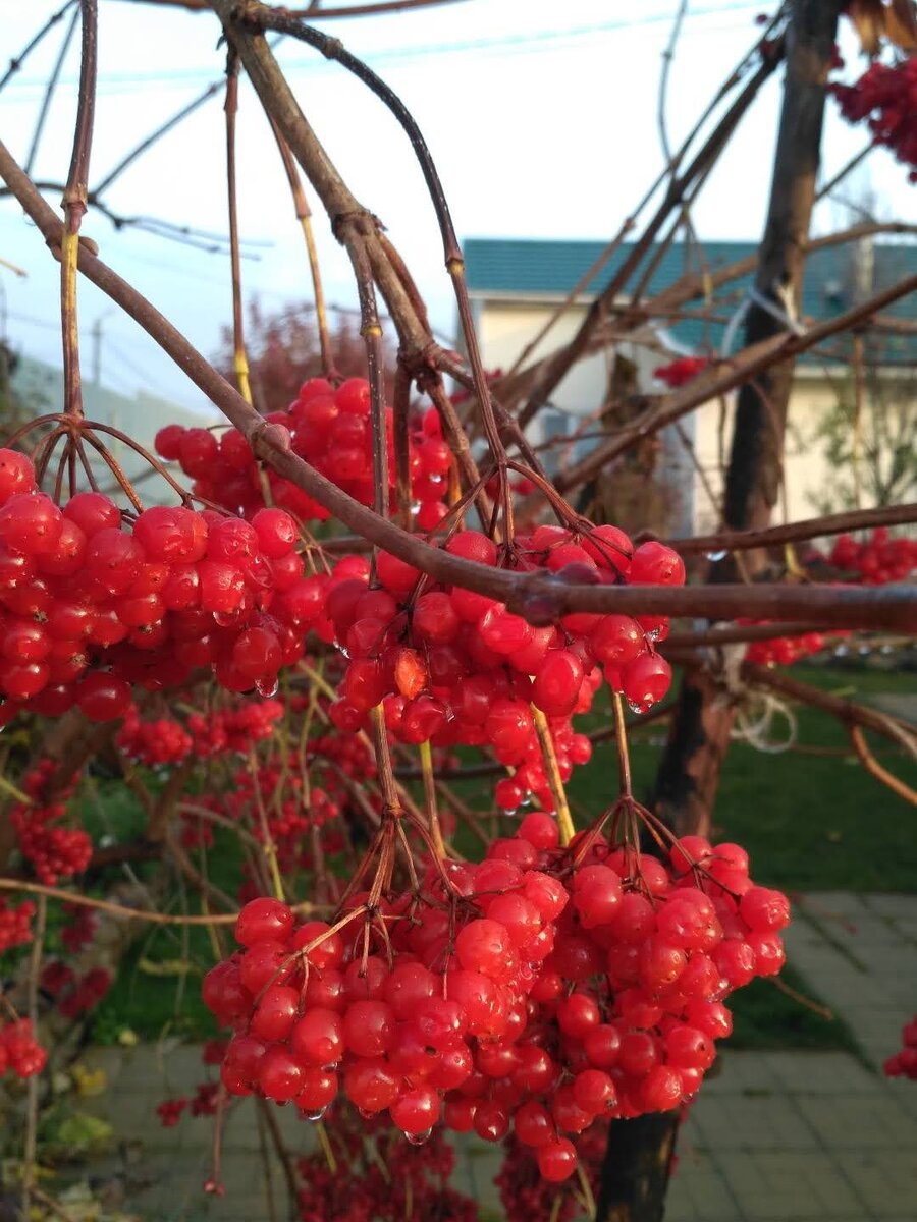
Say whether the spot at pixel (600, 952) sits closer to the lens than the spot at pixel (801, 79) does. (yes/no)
yes
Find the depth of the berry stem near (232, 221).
Somewhere near 13.1 inches.
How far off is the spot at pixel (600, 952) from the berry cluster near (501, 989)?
It's about 0.9 inches.
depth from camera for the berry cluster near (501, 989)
11.8 inches.
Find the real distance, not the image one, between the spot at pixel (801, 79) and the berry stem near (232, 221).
6.1 inches or so.
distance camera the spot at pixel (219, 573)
11.7 inches or so.
